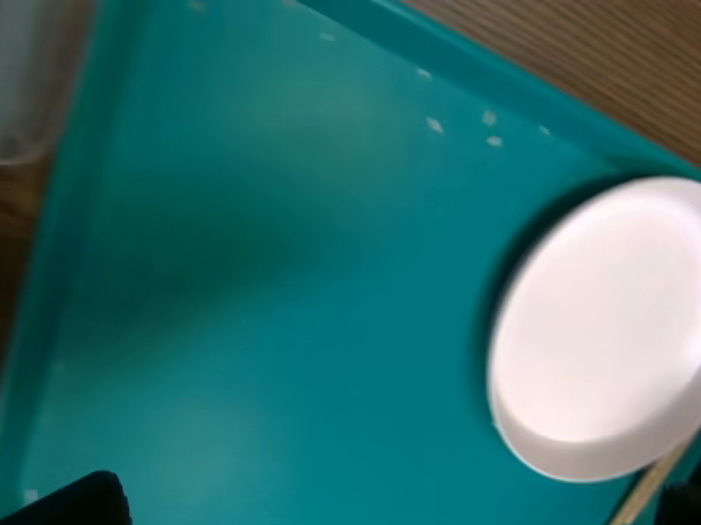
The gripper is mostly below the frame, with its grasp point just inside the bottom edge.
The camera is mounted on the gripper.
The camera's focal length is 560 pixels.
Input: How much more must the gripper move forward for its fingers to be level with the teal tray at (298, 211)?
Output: 17.5cm
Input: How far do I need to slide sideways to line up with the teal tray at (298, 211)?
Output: left: 4.3cm
